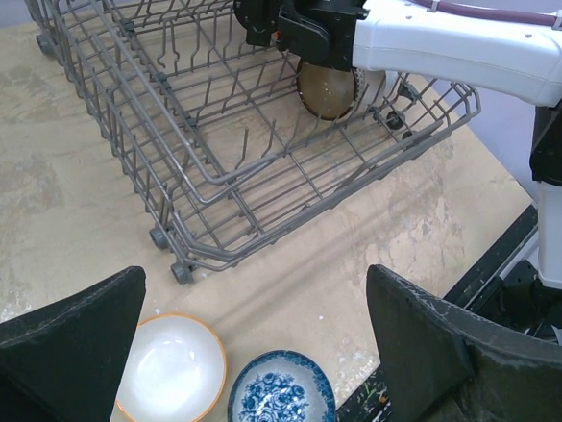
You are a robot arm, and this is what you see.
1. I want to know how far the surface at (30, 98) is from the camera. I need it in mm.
501
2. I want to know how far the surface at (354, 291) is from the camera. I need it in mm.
536
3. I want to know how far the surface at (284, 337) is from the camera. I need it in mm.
478
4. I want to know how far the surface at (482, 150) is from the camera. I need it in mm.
759
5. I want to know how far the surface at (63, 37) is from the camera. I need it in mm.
411
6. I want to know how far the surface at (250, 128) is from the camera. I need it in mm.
586
